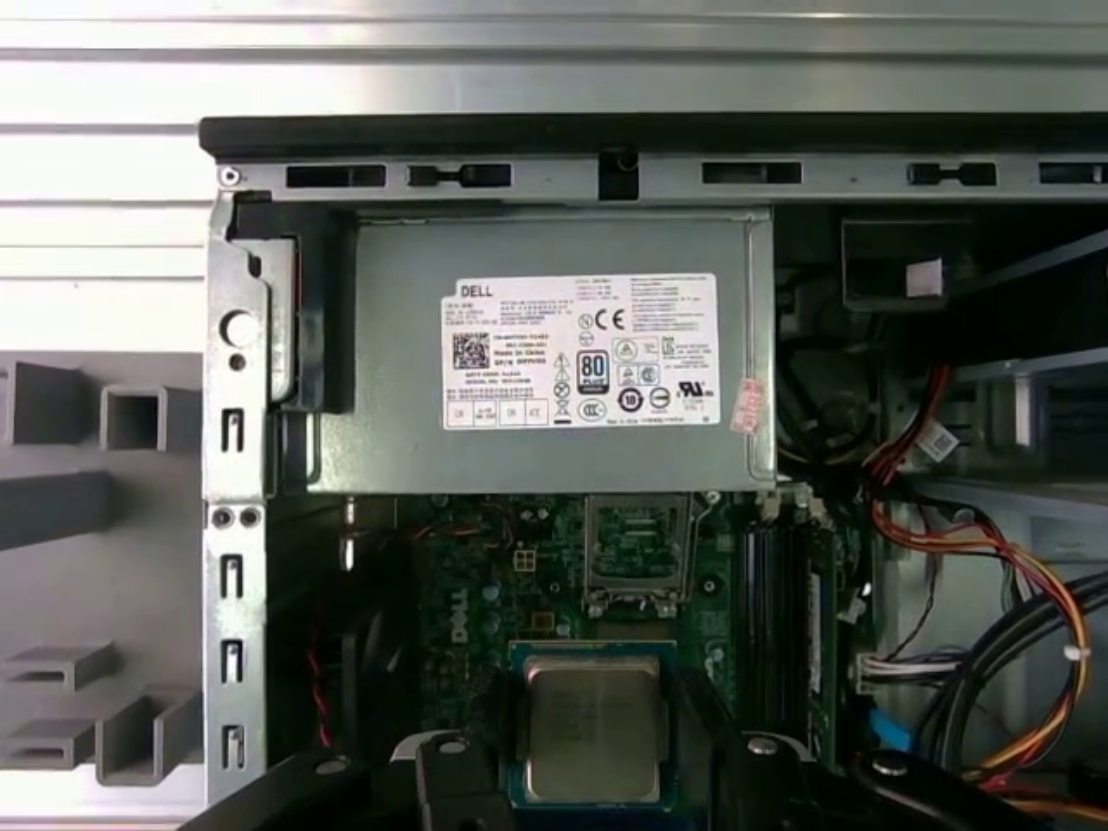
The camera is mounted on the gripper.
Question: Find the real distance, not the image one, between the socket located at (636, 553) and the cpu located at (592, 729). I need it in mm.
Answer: My estimate is 186mm.

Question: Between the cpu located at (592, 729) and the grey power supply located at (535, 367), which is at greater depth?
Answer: The grey power supply is the farther one.

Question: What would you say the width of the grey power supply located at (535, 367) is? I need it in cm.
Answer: 7.8cm or so.

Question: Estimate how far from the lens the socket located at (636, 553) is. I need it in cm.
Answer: It's about 33.2cm away.

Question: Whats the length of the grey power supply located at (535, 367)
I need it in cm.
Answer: Roughly 11.7cm.

